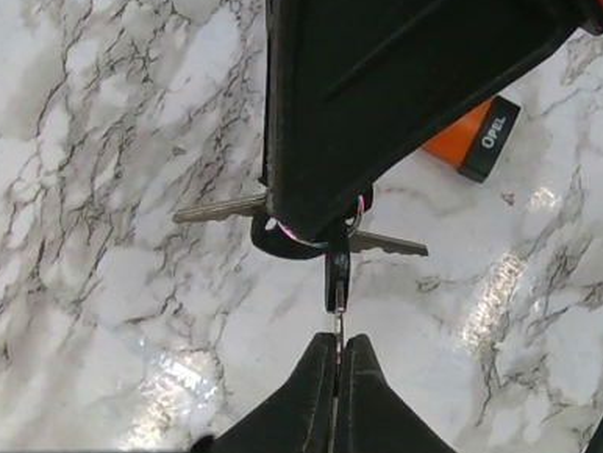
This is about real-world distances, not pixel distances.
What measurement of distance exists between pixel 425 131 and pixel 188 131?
21.8cm

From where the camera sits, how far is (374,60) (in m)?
0.135

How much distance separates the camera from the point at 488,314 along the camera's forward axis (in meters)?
0.327

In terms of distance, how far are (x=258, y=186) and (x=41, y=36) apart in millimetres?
139

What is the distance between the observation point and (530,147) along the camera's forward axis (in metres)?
0.346

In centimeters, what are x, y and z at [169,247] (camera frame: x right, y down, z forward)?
(-6.8, 1.1, 32.8)

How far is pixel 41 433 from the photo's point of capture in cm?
30.8

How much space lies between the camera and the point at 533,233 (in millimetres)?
336

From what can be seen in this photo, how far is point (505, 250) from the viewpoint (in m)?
0.334

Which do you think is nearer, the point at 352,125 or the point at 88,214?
the point at 352,125

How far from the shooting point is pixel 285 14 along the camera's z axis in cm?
12.9

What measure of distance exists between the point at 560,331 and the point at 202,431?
20.1 cm

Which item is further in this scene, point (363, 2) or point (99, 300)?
point (99, 300)

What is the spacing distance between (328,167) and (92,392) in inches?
8.67

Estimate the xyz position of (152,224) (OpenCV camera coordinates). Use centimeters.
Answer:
(-7.7, -0.1, 33.0)

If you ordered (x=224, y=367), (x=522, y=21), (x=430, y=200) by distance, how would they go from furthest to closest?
(x=430, y=200) > (x=224, y=367) > (x=522, y=21)

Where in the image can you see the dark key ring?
(275, 239)

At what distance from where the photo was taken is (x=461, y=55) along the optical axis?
0.134 metres
